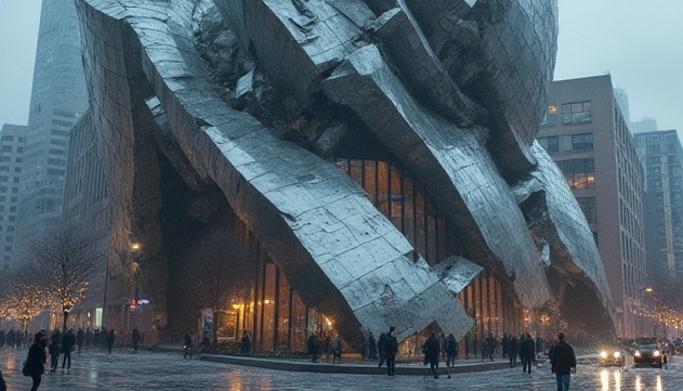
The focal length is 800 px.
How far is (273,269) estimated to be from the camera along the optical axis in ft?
161

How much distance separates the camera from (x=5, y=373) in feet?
108

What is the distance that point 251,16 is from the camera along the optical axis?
4083 centimetres

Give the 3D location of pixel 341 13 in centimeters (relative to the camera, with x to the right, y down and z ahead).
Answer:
(3, -941, 4105)

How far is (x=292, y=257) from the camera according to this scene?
36.9 meters

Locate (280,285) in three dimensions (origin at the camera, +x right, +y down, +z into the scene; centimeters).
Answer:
(-345, 518, 4820)

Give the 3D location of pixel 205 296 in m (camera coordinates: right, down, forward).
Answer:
(-8.41, 6.19, 51.95)

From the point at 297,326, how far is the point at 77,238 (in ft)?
106

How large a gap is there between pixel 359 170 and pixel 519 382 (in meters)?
21.6

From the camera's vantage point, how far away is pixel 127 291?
65595mm

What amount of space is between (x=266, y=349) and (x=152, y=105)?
15300 mm

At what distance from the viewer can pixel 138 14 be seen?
4485 cm

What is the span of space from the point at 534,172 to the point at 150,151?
2551 centimetres

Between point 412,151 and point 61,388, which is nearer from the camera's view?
point 61,388

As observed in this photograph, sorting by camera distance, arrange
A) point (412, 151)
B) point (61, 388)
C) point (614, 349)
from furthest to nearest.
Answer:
point (614, 349)
point (412, 151)
point (61, 388)

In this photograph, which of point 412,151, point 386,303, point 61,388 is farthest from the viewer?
point 412,151

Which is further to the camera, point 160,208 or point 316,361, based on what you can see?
point 160,208

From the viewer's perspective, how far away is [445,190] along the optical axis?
44918 mm

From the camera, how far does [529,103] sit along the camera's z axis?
53.8m

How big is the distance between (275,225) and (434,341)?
379 inches

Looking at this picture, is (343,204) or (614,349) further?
(614,349)

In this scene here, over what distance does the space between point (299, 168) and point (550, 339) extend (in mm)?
29658

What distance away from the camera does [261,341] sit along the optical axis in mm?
48288
